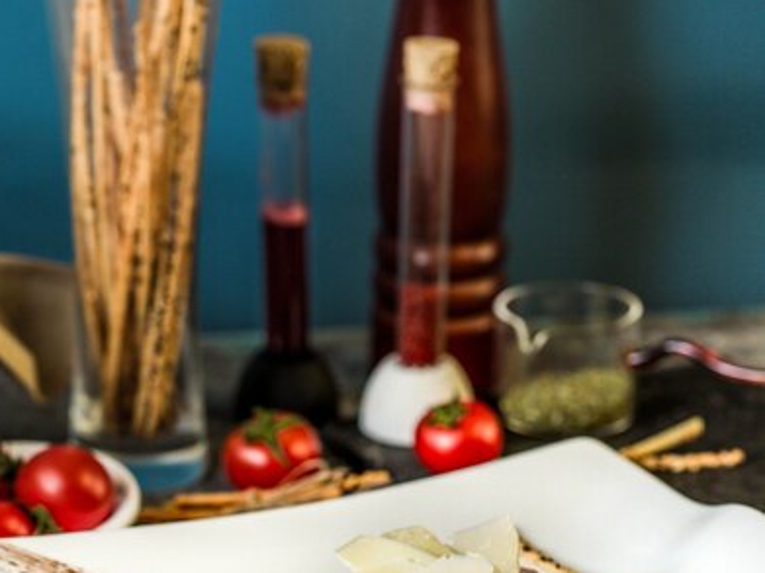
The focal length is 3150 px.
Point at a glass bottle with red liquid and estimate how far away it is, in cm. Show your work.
Position in the image: (421, 253)
Edges: (405, 444), (437, 38)
Size in pixels = √((437 − 405)² + (444 − 38)²) = 407 px
Actual size ≈ 18.9 cm
Depth = focal length × actual size ÷ size in pixels = 3150 × 18.9 ÷ 407 = 146.3 cm
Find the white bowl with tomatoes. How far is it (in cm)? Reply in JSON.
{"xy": [0, 501], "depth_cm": 134.2}
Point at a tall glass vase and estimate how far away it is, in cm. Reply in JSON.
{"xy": [110, 261], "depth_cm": 139.3}
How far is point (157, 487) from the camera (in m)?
1.429
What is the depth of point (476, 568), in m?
1.146
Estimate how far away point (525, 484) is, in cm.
129.4
